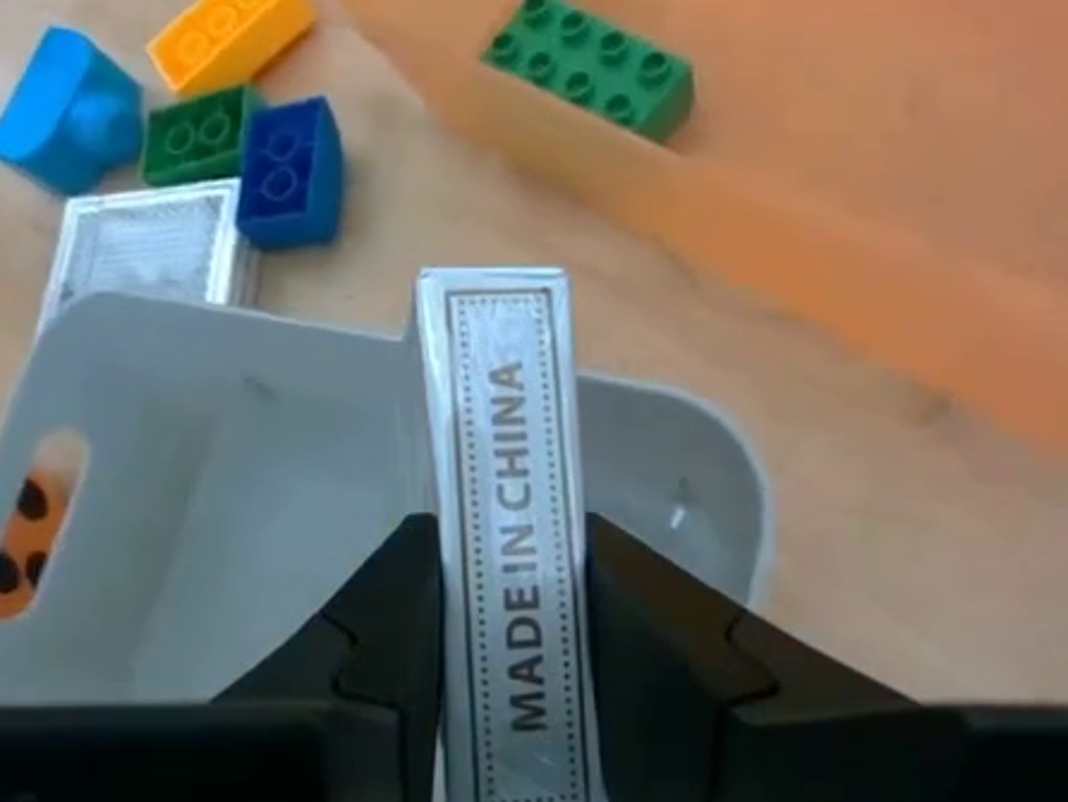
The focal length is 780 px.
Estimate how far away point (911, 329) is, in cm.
20.6
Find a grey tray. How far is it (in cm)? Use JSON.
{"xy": [173, 491], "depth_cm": 25.5}
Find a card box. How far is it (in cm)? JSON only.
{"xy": [506, 539], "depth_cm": 8.9}
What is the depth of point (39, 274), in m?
0.344
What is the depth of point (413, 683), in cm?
6.2
